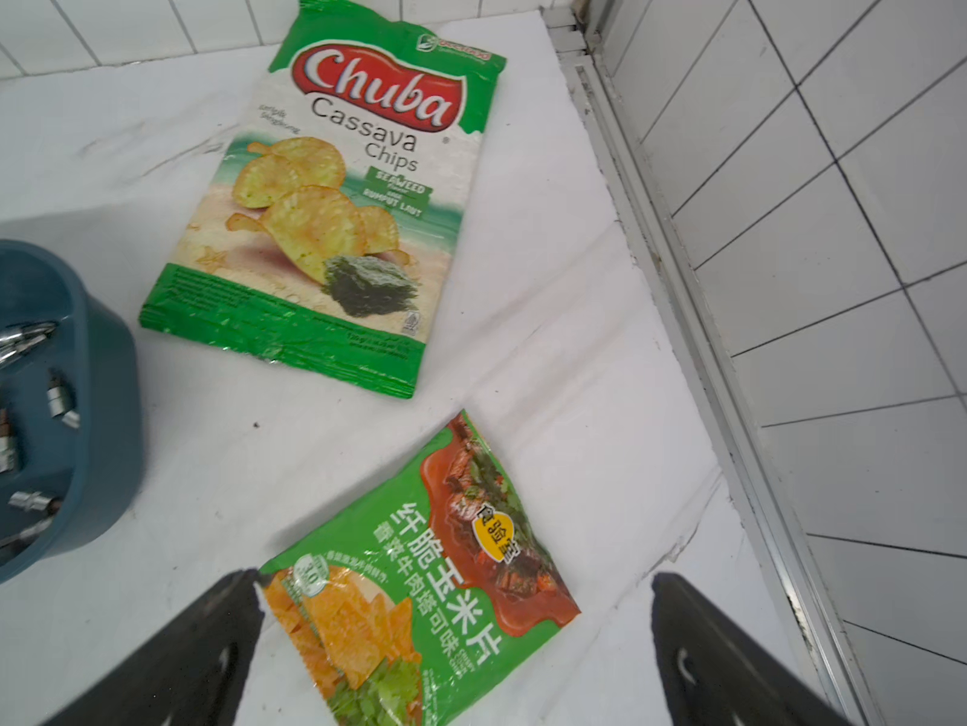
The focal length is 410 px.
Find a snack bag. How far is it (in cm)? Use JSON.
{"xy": [306, 270], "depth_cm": 28.1}
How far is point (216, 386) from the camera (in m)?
0.269
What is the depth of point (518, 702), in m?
0.238
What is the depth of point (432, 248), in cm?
29.5
